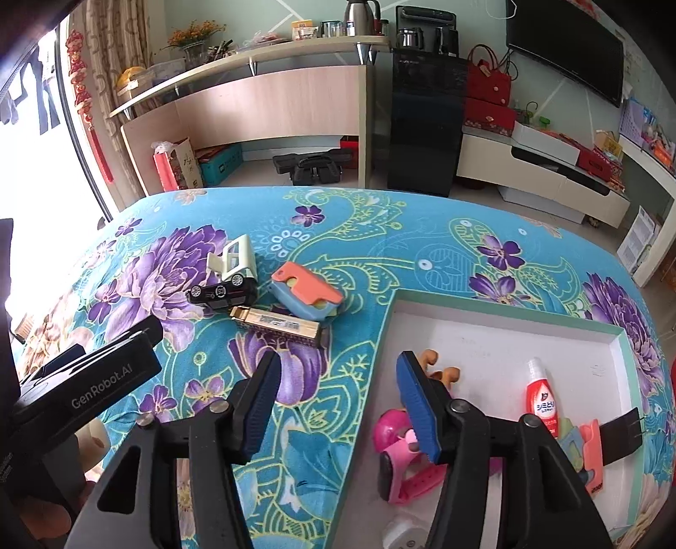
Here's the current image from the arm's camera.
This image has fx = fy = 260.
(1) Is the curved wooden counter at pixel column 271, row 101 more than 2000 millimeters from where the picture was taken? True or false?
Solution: false
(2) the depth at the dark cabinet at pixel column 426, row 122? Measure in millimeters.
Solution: 921 millimeters
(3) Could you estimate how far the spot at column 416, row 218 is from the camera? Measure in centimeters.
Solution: 31.3 centimeters
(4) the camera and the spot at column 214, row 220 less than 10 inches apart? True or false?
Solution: false
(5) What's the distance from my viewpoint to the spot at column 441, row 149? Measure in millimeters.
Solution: 1002 millimeters
